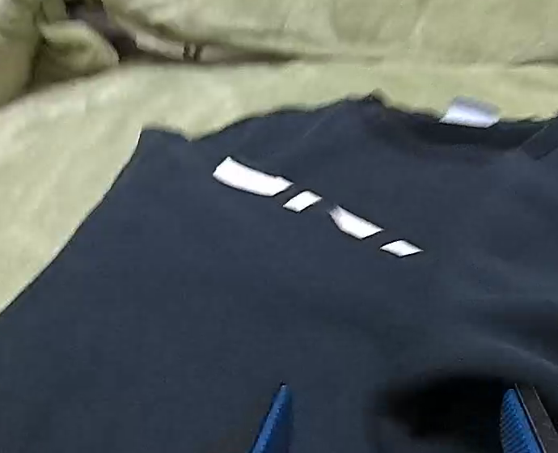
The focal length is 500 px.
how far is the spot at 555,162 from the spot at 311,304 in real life Approx. 18.4 centimeters.
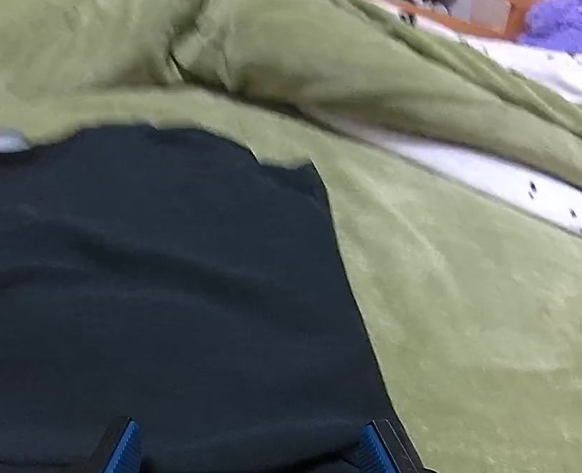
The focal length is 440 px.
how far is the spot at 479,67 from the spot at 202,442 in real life Approx. 49.5 centimeters.
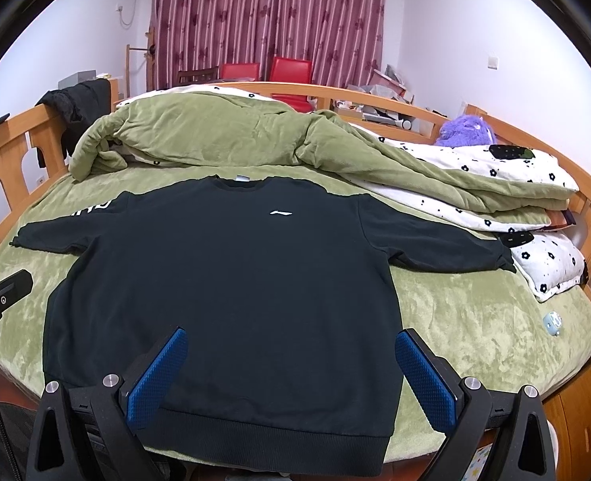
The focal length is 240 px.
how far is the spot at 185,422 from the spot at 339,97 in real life Approx. 124.6 centimeters.
